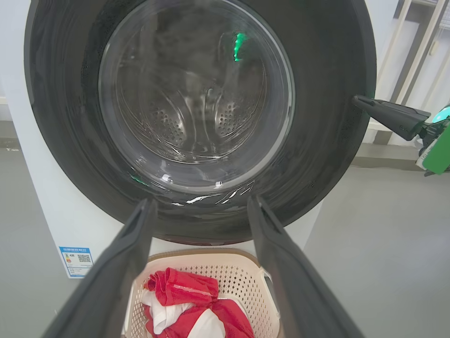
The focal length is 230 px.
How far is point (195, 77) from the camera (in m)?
0.388
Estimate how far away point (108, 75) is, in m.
0.360
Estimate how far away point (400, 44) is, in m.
1.340
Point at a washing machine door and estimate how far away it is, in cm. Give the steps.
Position in the image: (321, 117)
Edges: (36, 122), (368, 122)
Apparent span = 368 - 36 = 332 px
Physical span ≈ 49.2 cm
Distance = focal length · physical span / apparent span = 230 · 49.2 / 332 = 34.1 cm
